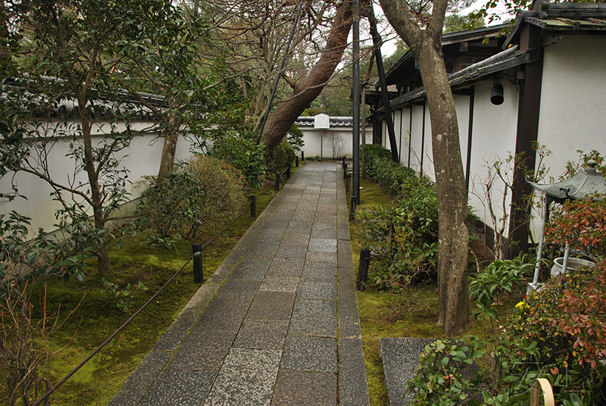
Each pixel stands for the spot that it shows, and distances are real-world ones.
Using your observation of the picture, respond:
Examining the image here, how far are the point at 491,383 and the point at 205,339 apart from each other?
9.24 feet

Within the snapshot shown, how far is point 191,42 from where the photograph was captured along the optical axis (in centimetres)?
531

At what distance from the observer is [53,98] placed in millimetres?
4648

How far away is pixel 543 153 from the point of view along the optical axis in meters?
5.43

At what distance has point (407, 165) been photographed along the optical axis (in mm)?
15539

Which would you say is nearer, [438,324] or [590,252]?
[590,252]

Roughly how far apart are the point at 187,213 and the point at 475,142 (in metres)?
5.36

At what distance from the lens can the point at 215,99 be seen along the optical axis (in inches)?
233

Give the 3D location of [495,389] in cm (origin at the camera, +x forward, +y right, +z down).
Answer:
(278, 126, 122)

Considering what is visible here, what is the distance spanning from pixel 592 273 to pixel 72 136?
5.67 meters

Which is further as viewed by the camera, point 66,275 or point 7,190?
point 7,190

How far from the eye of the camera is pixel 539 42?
17.4 feet

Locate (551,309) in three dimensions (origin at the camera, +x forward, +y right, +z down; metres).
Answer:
(2.59, 1.50, 0.65)

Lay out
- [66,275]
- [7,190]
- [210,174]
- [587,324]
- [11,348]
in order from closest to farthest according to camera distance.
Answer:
[587,324] < [11,348] < [66,275] < [7,190] < [210,174]

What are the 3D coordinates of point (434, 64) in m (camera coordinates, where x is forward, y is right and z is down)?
(4.34, 1.33, -1.41)

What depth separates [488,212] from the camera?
712 centimetres

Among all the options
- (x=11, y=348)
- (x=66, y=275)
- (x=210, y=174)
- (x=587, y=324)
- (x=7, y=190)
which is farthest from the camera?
(x=210, y=174)

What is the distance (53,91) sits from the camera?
4.81 metres

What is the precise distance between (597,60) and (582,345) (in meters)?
4.73

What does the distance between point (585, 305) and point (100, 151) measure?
5.04 meters

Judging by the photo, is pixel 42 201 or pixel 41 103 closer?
pixel 41 103

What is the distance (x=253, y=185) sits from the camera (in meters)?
12.5

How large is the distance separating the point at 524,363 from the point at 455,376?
51 centimetres
